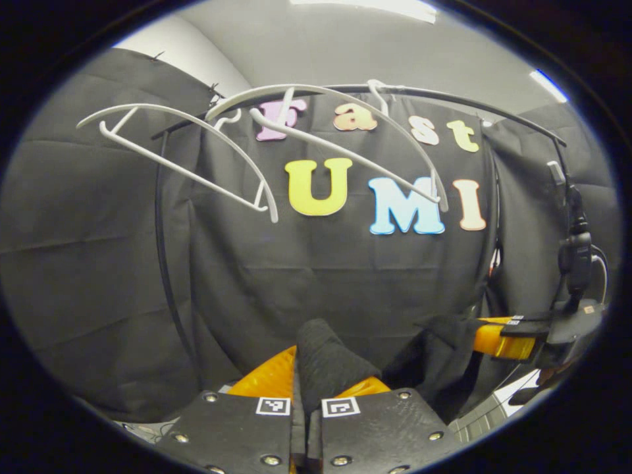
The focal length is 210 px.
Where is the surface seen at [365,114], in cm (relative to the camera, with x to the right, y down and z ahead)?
(25.3, -69.4, 87.4)

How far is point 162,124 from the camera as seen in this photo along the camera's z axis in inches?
26.49

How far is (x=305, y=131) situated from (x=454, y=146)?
2.408 feet

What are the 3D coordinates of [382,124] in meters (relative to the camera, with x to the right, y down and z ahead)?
(0.331, -0.624, 0.865)

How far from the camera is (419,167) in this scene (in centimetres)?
82.2

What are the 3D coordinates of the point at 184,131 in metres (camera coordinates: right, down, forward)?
(-0.696, -0.643, 0.832)

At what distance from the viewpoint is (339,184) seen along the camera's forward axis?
0.83 meters

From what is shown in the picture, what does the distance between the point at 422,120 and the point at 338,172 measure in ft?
1.88

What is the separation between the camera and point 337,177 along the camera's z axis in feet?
2.72

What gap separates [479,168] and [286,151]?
0.93 meters

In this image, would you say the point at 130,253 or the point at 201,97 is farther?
the point at 201,97

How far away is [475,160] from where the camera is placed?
736 mm

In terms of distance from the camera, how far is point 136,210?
2.067 feet

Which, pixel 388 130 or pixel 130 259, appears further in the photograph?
pixel 388 130

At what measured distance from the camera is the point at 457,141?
2.536 feet

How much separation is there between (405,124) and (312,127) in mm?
461

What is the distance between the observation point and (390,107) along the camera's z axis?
0.85 metres

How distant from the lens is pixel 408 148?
83.6 cm

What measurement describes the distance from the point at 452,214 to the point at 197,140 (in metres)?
1.36

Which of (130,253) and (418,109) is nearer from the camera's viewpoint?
(130,253)

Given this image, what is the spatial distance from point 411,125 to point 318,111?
0.48 meters
